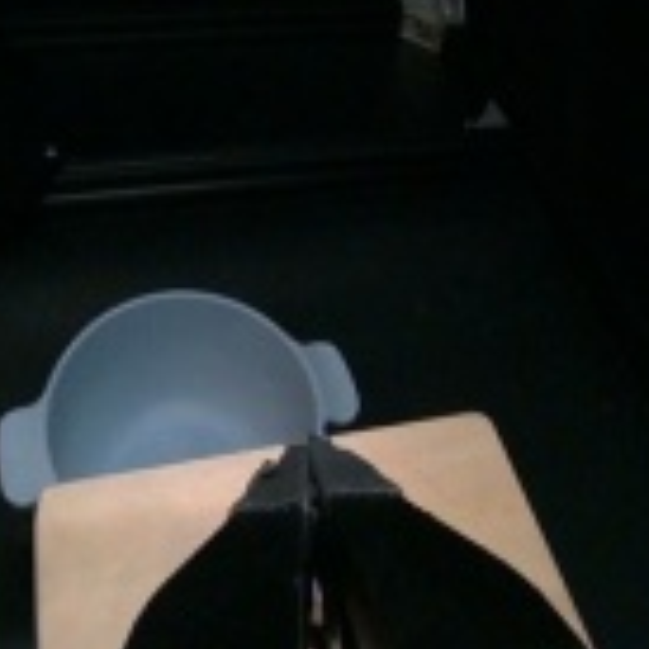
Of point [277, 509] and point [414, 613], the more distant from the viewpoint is point [277, 509].
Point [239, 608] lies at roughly 0.084 m from the camera.
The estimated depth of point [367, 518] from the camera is 0.104 m.
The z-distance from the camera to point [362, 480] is 0.115 m.
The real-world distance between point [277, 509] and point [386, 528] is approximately 0.017 m.
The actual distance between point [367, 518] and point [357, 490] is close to 0.008 m.
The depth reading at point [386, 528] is 0.101 m.
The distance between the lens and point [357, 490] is 0.112 m.
